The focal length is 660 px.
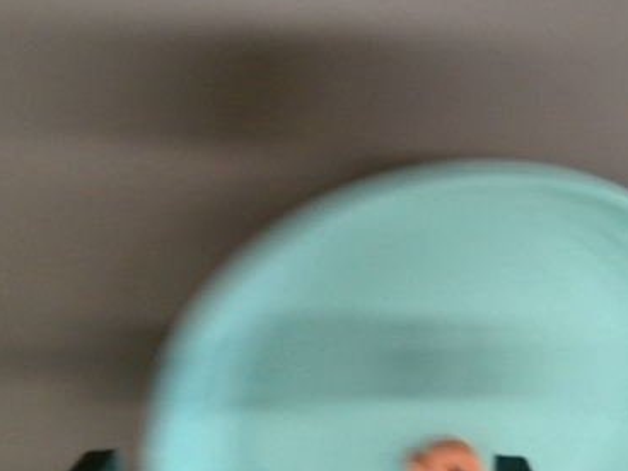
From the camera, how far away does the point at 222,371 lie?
0.688 ft

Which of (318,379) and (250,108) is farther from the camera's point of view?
(318,379)

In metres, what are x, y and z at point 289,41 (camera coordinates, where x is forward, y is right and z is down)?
(0.189, -0.007, -0.055)

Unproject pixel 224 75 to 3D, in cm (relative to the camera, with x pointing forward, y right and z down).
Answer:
(19.2, -2.6, -4.6)

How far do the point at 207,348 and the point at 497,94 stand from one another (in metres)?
0.12

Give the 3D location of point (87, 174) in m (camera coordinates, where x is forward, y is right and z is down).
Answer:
(0.201, -0.067, -0.018)

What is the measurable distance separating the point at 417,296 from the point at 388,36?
81 mm

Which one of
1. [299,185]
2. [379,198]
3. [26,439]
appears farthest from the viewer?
[26,439]

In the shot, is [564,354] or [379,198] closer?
[379,198]

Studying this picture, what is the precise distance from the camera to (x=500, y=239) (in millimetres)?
205

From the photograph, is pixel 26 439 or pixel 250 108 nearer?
pixel 250 108

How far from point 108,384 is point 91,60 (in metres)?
0.11

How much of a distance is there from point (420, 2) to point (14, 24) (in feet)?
0.37

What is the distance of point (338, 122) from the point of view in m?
0.20

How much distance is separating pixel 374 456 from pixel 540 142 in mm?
122

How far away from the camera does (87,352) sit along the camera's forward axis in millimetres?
221

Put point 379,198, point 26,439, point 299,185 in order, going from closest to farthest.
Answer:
point 379,198, point 299,185, point 26,439

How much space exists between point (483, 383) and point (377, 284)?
5.4 cm

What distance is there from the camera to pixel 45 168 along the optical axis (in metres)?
0.20

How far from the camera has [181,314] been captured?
0.22 m

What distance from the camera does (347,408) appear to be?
0.23 metres

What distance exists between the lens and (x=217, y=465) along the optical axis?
224 mm

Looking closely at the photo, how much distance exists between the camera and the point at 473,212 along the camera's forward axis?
0.20 m
